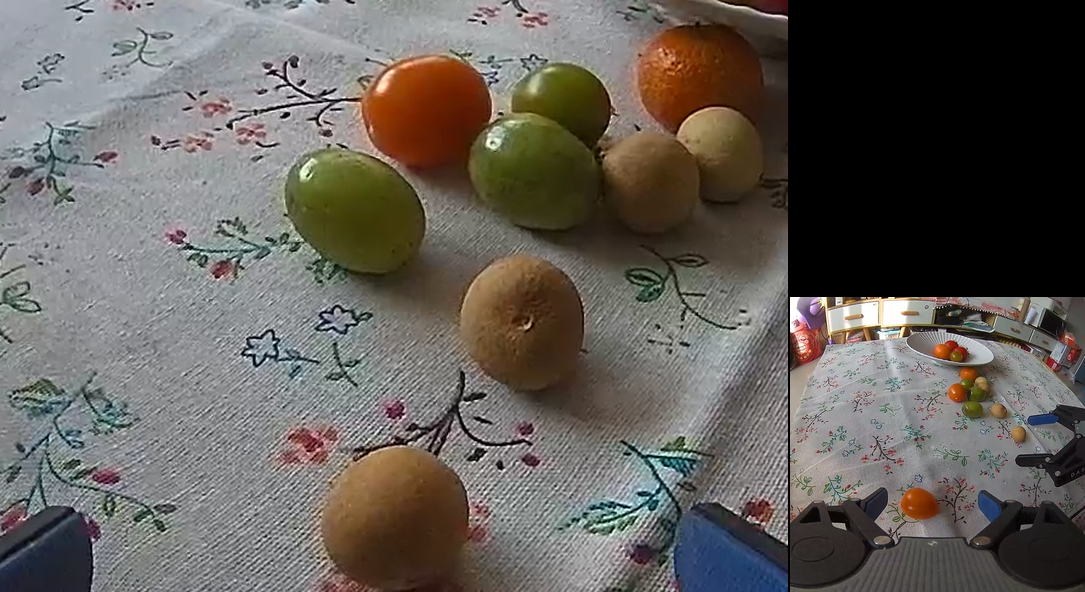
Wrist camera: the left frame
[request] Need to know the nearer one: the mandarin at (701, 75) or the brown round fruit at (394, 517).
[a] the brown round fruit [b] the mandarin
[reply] [a] the brown round fruit
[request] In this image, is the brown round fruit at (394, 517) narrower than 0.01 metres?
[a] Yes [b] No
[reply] [b] No
